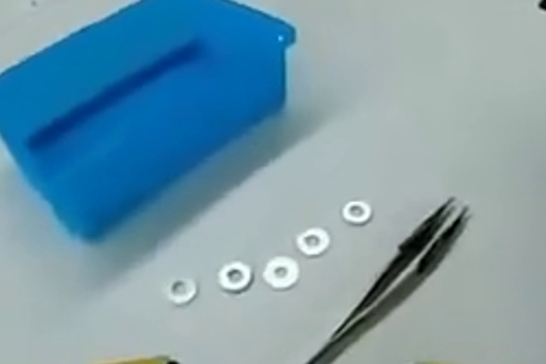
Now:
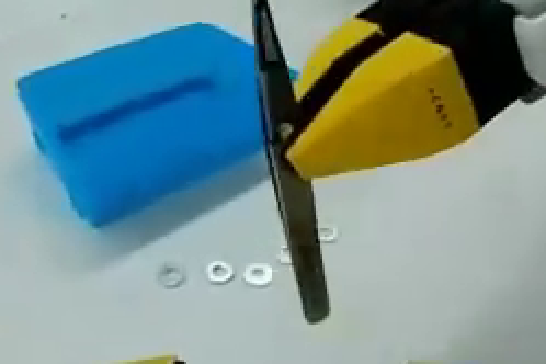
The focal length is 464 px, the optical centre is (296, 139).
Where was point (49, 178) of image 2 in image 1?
[34, 191]
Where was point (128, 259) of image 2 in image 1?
[130, 274]
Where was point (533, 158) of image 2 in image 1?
out of view
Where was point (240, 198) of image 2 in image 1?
[247, 181]
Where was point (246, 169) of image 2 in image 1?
[250, 146]
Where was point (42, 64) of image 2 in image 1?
[16, 60]
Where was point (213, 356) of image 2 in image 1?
out of view
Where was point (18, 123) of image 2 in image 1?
out of view
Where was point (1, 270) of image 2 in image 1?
out of view
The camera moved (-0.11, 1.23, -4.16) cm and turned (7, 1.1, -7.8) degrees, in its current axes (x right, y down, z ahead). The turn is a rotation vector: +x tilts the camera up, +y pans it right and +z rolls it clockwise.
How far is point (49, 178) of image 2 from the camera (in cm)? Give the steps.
Same point in image 1: (34, 191)
Lens distortion: too large to triangulate
Estimated depth ≈ 28.6 cm
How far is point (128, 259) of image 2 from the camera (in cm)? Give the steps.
Same point in image 1: (130, 274)
Lens distortion: too large to triangulate
Estimated depth ≈ 24.3 cm
